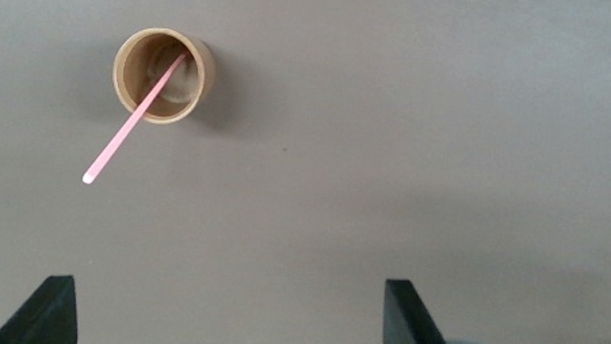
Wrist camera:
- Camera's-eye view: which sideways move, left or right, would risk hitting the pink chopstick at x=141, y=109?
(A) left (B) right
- (A) left
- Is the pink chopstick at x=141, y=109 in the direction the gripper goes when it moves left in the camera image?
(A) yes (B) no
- (A) yes
